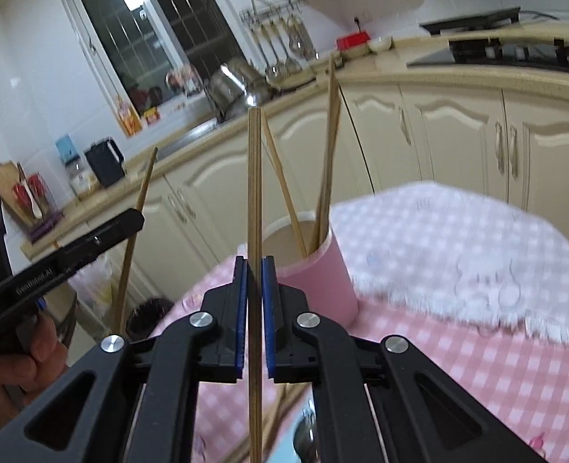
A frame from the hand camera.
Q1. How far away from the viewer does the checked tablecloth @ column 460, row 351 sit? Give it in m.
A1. approximately 0.206 m

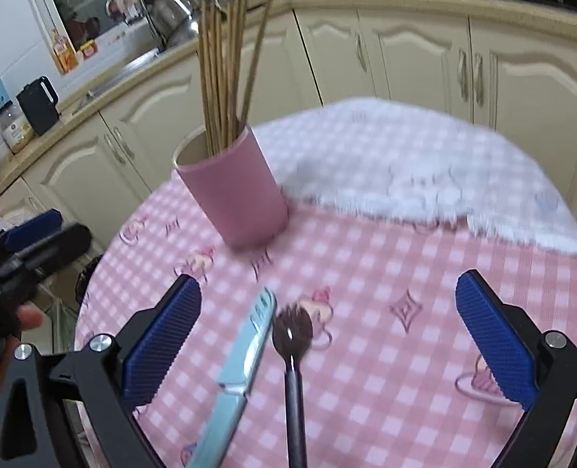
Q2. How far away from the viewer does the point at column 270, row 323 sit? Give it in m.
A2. approximately 0.263 m

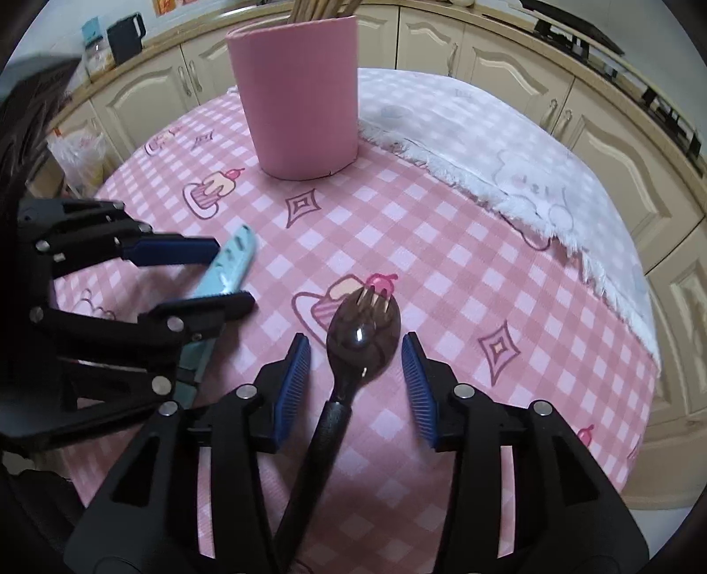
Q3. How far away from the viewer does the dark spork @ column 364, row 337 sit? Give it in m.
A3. approximately 0.117 m

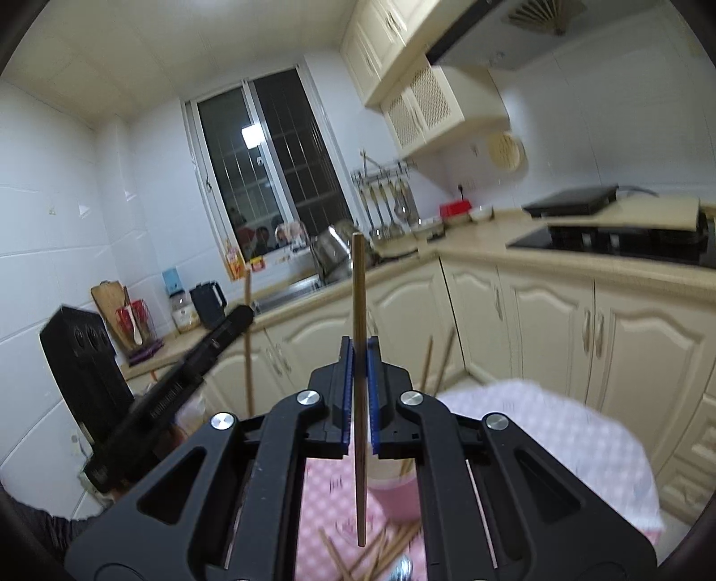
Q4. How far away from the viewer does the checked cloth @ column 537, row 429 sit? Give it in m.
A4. approximately 0.288 m

